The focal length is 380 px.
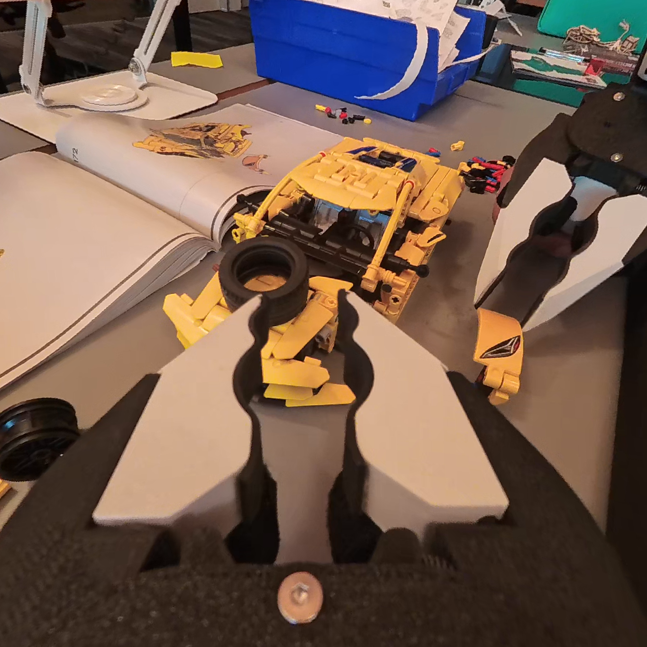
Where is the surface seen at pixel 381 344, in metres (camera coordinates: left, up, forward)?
(-0.015, -0.006, 0.105)

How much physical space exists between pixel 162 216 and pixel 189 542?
0.873 ft

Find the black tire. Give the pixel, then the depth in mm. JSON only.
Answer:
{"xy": [266, 270], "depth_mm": 206}

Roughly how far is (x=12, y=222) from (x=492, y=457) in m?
0.33

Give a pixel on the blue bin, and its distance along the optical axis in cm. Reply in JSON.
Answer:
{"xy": [347, 49], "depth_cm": 50.8}

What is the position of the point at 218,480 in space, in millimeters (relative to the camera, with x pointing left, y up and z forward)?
(19, -28, 67)

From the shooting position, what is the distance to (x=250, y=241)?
0.19 m

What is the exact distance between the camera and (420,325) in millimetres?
257

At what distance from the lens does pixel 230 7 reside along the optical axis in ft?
13.39

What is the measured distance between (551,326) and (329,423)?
0.584 ft

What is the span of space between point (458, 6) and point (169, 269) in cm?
62.8

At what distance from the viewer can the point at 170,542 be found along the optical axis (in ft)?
0.20

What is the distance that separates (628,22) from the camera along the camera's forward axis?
1053 millimetres

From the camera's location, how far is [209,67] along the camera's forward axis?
0.60m

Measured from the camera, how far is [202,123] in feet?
1.44

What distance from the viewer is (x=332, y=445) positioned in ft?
0.62

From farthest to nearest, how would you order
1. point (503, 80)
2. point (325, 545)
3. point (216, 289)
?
point (503, 80)
point (216, 289)
point (325, 545)

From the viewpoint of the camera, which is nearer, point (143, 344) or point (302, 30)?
point (143, 344)
